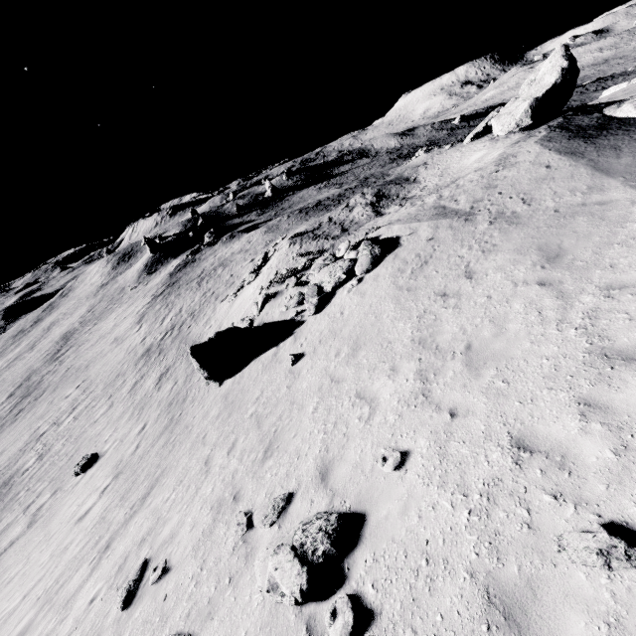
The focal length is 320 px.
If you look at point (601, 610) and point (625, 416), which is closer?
point (601, 610)

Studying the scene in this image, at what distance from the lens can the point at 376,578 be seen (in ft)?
15.4

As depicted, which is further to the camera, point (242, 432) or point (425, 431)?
point (242, 432)

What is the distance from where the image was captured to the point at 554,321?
6688 mm

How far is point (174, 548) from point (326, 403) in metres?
5.32

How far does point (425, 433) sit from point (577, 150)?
12558mm

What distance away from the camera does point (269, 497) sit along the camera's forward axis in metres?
7.61

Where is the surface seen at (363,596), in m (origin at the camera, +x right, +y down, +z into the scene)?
(0.65, 4.03, 4.60)

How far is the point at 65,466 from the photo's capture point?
2008 centimetres

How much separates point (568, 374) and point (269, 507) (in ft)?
21.5

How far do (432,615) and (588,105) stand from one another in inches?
845

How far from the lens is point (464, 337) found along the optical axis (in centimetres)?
787

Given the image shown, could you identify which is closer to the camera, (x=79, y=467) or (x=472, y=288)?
(x=472, y=288)

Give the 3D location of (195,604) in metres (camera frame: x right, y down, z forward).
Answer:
(-2.45, 5.73, 6.36)

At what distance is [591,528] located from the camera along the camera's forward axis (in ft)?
11.7

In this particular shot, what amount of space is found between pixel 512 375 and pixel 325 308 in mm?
9081

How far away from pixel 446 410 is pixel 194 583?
21.4 ft

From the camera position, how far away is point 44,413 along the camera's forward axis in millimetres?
30344

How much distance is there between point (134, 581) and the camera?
797cm

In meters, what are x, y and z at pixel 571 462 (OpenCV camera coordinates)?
(3.45, 1.97, 4.32)

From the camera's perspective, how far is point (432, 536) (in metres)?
4.68

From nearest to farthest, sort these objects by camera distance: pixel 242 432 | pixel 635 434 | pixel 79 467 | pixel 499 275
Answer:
pixel 635 434 → pixel 499 275 → pixel 242 432 → pixel 79 467

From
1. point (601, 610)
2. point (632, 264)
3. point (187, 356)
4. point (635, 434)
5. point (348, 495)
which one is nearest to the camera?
point (601, 610)
